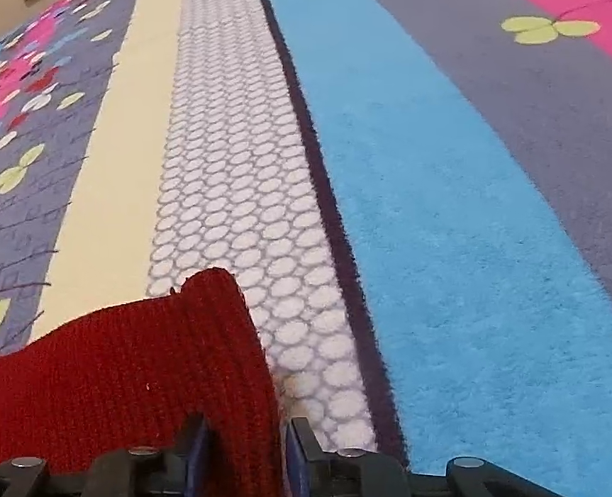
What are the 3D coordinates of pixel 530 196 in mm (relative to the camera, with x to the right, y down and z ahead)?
(114, -28, 253)

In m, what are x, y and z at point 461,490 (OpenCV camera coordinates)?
(0.027, 0.039, 0.079)

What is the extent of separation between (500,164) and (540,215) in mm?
46

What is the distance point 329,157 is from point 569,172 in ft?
0.470

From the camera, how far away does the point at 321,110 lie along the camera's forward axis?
36.8cm

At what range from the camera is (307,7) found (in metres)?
0.530

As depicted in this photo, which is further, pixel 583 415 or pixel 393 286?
pixel 393 286

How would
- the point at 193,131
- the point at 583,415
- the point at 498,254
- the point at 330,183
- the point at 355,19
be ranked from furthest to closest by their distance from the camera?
the point at 355,19, the point at 193,131, the point at 330,183, the point at 498,254, the point at 583,415

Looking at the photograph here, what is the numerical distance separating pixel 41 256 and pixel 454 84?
32.5cm

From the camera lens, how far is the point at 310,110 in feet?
1.224

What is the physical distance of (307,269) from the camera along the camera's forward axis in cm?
26.4

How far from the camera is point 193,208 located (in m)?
0.337

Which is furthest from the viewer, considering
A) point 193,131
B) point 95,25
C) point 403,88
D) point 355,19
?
point 95,25

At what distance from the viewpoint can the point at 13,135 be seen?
0.605 meters

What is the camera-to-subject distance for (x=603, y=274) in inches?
8.20

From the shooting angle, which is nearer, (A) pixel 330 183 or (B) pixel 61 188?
(A) pixel 330 183

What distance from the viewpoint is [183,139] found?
0.409m

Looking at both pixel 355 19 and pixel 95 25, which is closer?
pixel 355 19

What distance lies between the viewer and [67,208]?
1.328 ft

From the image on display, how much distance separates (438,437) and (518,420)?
0.101 feet

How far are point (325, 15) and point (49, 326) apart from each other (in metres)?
0.385

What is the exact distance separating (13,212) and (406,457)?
424 mm

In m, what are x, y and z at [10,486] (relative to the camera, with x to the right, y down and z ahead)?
(-0.047, 0.038, 0.070)
